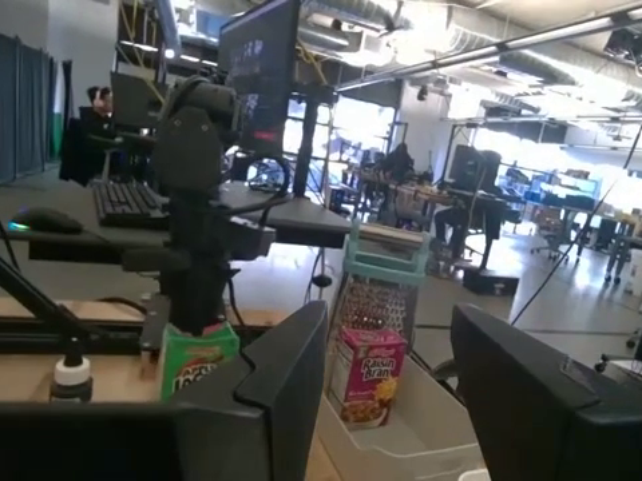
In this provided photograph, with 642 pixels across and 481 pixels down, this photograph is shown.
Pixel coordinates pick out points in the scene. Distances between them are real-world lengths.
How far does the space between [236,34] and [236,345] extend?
1.02 m

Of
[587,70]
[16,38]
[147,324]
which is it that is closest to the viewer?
[147,324]

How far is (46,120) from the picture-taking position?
5.66 m

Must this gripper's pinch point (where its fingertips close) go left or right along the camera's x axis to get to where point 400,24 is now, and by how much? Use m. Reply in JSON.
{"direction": "right", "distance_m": 0.802}

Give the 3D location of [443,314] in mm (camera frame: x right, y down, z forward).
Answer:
(1031, 624, 3566)

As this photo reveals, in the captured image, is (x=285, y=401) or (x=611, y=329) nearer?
(x=285, y=401)

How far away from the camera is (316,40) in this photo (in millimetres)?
5105

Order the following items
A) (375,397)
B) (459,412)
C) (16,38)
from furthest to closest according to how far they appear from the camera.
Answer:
(16,38) > (375,397) > (459,412)

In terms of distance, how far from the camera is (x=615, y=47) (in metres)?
4.14

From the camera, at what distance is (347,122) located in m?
5.39

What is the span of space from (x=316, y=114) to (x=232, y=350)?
3.449 ft

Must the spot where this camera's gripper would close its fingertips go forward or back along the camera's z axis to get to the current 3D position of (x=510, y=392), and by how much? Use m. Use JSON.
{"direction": "back", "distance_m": 0.035}

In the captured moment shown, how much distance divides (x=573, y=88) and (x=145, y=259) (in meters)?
5.84

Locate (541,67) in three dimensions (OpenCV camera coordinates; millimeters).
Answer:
(2526, -1988, 4765)

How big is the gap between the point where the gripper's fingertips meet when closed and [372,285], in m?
0.49

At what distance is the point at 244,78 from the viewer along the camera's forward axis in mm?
1177

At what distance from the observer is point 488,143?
210.33 inches

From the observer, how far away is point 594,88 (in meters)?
4.84

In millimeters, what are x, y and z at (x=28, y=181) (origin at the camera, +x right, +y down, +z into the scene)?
(-3435, -702, 5405)

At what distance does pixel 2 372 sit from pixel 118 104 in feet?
11.21

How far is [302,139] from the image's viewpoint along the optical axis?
1.43 m

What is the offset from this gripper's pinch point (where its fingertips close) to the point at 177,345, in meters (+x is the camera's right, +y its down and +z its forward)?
(-0.168, 0.090, 0.356)

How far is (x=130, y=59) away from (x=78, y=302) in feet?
17.21

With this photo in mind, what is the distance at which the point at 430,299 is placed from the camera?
3896 mm

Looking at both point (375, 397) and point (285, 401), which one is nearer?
point (285, 401)

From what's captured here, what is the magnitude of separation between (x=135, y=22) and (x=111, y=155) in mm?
2385

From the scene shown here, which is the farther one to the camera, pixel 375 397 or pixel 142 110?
pixel 142 110
